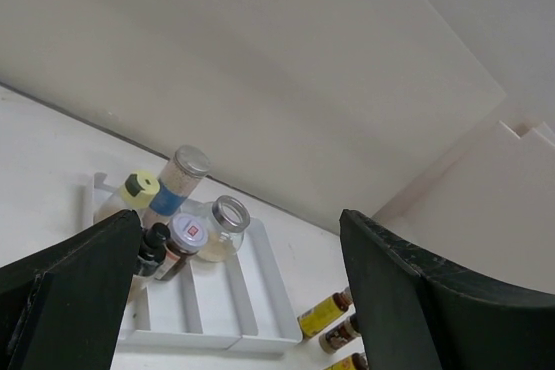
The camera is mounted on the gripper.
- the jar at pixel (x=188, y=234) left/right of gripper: Left.
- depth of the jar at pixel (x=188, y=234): 55.9 cm.
